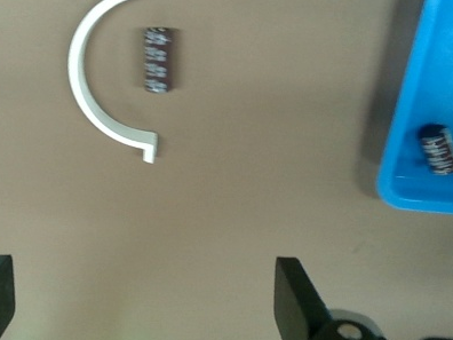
(1) After the wrist spins the camera half a turn around its viewing axis, where would the capacitor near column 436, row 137 be relative to the curved white plastic strip: left or right?
Solution: Left
(2) Suppose the image is mirrored so that its left and right trade places. Is the curved white plastic strip then on the left or right side?
Solution: Right
(3) If the camera had to face away from the capacitor, which way would it rotate, left or right?
Solution: Left
